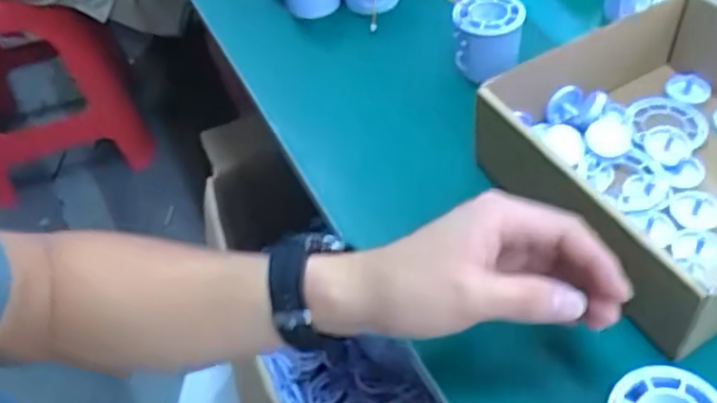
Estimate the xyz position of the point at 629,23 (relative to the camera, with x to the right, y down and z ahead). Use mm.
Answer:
(189, -124, 460)

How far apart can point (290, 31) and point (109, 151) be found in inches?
37.06

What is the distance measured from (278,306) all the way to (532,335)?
146mm

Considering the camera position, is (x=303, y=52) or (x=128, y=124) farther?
(x=128, y=124)

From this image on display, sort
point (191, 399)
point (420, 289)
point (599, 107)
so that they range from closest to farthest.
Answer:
1. point (420, 289)
2. point (599, 107)
3. point (191, 399)

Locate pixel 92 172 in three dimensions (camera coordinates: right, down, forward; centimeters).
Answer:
(-56.2, -6.2, 147.1)

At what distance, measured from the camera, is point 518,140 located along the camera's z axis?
412mm

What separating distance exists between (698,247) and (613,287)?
132 millimetres

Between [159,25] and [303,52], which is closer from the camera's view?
[303,52]

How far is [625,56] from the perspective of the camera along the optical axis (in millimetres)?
489

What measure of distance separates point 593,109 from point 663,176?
2.67 inches

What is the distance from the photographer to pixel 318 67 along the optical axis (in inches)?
23.65

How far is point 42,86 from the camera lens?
1.631m

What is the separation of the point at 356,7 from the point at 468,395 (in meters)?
0.380

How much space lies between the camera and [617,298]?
0.320 m

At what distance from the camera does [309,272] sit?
1.185ft

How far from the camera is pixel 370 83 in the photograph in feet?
1.928

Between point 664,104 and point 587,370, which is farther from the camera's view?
point 664,104

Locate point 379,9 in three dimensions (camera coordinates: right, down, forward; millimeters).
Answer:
(20, -177, 621)

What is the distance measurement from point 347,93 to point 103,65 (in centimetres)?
94.5

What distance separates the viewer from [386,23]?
62.0 cm

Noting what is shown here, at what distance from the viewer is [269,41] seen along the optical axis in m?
0.619

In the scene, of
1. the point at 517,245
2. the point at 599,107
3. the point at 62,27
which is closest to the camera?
the point at 517,245
